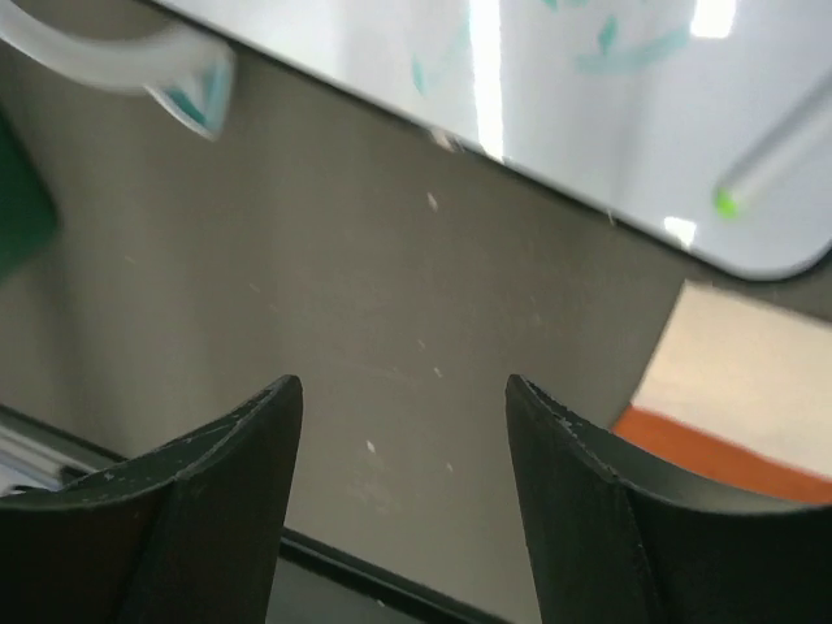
Quick one: is the whiteboard seen at column 625, row 103 leftward of the tool tip? Yes or no?
=> No
What's the distance between the gripper's fingertips and the marker seen at column 804, row 129?
=> 147 millimetres
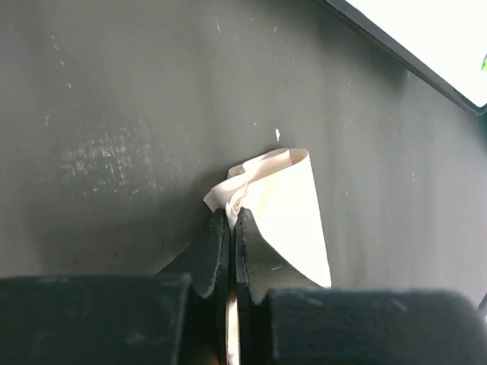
Quick one: is the whiteboard seen at column 444, row 9 leftward of the tool tip? Yes or no?
=> No
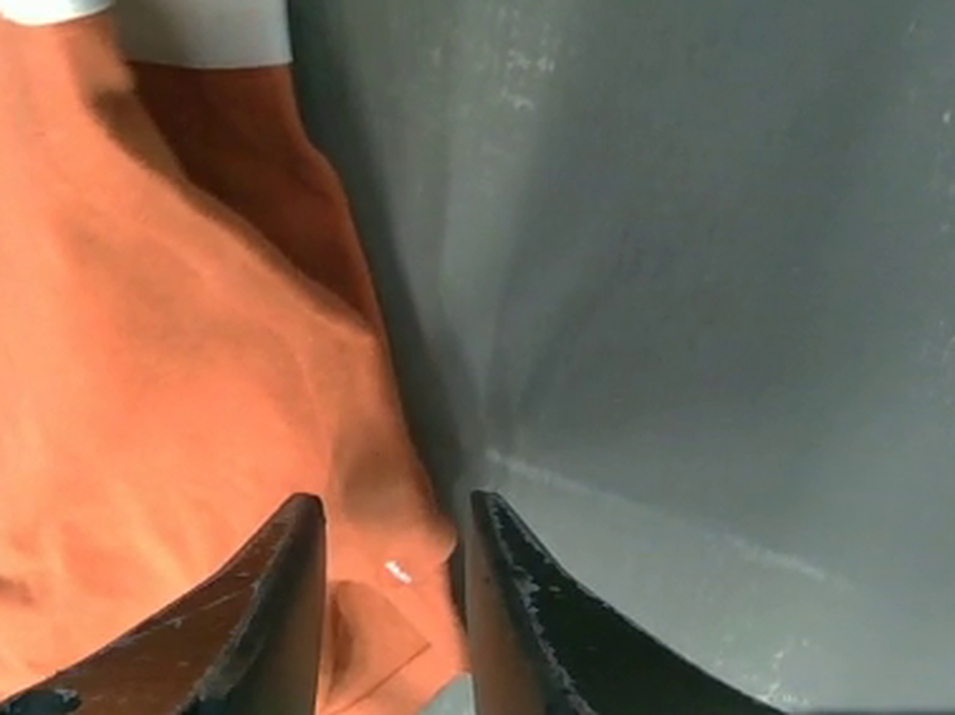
Quick one: is the orange cloth seen at column 41, row 301 leftward of the tool tip? Yes or no?
=> Yes
